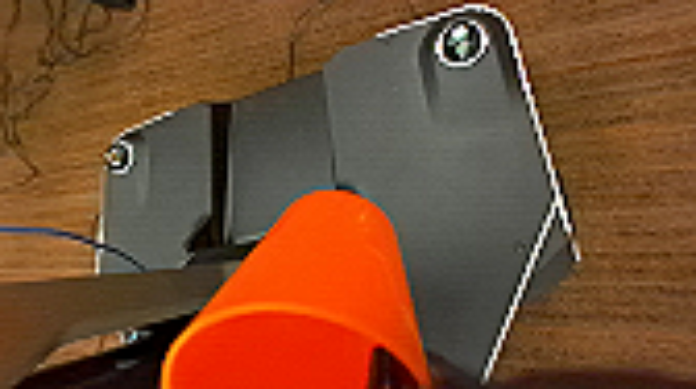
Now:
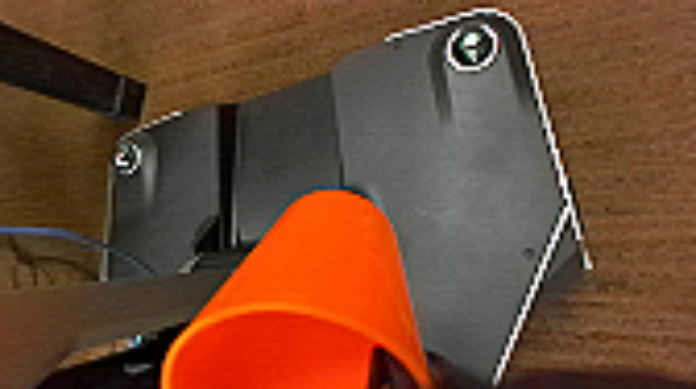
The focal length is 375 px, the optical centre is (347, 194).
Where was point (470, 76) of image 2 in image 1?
[459, 72]
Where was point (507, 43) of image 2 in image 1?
[495, 38]
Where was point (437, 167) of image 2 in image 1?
[428, 162]
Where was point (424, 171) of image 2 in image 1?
[416, 167]
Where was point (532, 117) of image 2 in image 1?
[520, 110]
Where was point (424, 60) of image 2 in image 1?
[415, 55]
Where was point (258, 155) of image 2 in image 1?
[251, 152]
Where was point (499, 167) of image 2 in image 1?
[489, 162]
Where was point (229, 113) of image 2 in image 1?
[222, 112]
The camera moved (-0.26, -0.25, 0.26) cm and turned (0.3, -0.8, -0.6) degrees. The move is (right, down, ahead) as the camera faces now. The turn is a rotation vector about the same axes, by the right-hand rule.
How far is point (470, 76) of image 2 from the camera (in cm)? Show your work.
In image 1: (459, 72)
Lens distortion: small
Corrected for the turn = (459, 72) rotated by (-0.3, 0.8, 0.6) degrees = (466, 75)
Disparity in x = 466 − 470 = -4 px, too small to triangulate
Estimated depth ≈ 41.9 cm
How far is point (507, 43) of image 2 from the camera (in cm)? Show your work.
In image 1: (495, 38)
Lens distortion: small
Corrected for the turn = (495, 38) rotated by (-0.3, 0.8, 0.6) degrees = (502, 41)
Disparity in x = 502 − 507 = -5 px, too small to triangulate
Estimated depth ≈ 40.9 cm
